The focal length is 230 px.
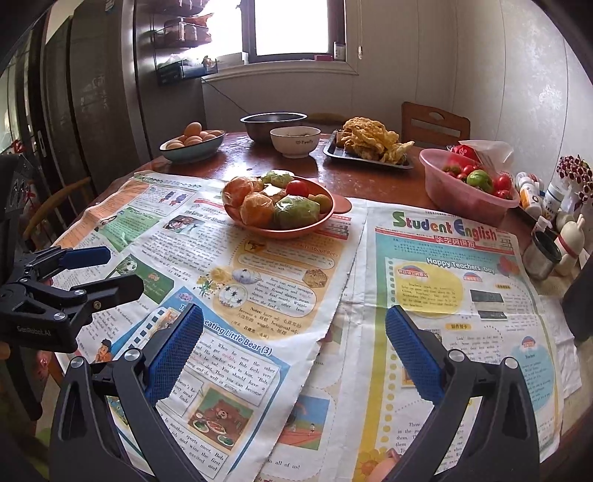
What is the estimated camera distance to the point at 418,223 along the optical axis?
0.928ft

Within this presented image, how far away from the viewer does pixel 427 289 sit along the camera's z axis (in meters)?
0.205

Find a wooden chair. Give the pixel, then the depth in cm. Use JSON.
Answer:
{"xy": [436, 122], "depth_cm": 88.9}

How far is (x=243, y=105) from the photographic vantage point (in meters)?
1.149

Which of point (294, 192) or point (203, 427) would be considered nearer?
point (203, 427)

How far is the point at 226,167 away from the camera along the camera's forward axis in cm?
45.9

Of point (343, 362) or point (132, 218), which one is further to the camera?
point (132, 218)

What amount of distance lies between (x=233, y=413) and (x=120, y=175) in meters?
1.120

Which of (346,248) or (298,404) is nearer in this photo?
(298,404)

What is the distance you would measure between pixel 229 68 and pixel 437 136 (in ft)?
4.011

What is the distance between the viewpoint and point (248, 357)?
0.160 m

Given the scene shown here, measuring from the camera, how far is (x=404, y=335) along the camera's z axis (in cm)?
8.9

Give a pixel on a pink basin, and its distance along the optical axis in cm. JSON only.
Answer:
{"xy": [467, 189], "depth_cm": 24.2}

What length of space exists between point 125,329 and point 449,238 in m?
0.403

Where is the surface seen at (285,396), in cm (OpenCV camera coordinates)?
(-0.6, 10.6, 13.4)

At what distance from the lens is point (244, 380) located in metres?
0.144

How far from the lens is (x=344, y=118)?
1119mm

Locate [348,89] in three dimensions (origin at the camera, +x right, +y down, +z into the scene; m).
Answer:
(0.308, -0.873, 1.035)

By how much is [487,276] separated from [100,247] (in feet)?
1.460
